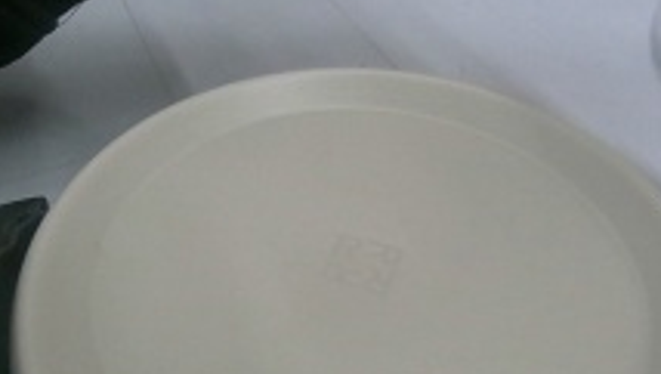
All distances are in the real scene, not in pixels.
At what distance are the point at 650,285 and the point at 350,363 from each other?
0.113 feet

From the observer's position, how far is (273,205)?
3.18 inches

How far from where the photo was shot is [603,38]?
30.5 cm

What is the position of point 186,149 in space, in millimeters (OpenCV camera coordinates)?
(-19, -5, 86)

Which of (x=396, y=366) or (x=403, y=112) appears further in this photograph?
(x=403, y=112)

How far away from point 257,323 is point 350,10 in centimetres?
27.5

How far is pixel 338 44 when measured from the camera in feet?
0.998

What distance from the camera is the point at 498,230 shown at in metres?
0.080

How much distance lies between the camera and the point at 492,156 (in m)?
0.088

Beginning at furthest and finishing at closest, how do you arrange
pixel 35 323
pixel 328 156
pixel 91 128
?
pixel 91 128, pixel 328 156, pixel 35 323

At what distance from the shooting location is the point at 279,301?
0.235 feet

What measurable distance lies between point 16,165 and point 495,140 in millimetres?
211

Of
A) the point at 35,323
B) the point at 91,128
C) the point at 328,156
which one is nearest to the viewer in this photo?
the point at 35,323

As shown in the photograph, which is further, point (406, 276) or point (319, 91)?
point (319, 91)

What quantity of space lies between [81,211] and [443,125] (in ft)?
0.158

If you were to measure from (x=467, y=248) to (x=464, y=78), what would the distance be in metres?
0.217

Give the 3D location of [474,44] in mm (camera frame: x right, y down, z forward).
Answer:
(63, -63, 304)

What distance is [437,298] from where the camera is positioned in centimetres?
7.3

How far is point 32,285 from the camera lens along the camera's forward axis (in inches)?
2.75

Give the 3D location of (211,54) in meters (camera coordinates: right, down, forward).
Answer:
(-0.054, -0.060, 0.301)

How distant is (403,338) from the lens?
69 mm

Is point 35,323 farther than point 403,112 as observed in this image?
No

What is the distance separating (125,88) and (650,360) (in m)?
0.252
